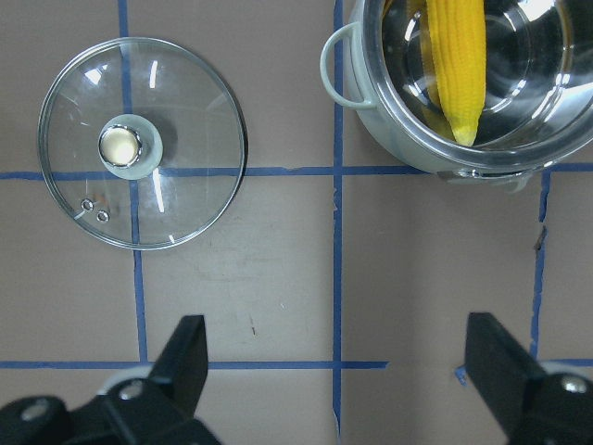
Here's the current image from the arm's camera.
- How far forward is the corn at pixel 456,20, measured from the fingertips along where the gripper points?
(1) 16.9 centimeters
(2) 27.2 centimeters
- (2)
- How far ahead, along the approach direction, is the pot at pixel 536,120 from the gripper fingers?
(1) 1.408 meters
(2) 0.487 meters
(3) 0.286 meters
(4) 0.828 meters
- (3)
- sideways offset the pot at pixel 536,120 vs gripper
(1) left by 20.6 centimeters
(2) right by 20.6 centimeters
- (2)
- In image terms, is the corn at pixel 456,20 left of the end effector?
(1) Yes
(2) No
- (2)
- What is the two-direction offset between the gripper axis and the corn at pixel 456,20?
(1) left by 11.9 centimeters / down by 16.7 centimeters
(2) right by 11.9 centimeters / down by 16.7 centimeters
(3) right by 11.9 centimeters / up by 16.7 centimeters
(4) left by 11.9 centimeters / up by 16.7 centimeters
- (3)
